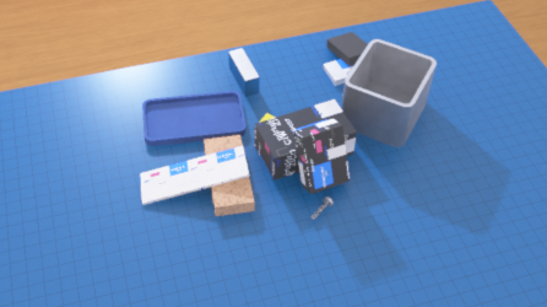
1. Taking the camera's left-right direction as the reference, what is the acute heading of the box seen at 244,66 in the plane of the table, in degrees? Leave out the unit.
67
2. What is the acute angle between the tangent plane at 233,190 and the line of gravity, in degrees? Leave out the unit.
90
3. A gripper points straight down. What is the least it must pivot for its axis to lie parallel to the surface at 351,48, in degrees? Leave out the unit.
75
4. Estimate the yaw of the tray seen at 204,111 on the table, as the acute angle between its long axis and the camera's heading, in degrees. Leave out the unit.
79
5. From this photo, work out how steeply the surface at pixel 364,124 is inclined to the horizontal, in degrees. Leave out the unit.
90
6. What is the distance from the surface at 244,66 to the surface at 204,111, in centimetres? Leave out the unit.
9.9
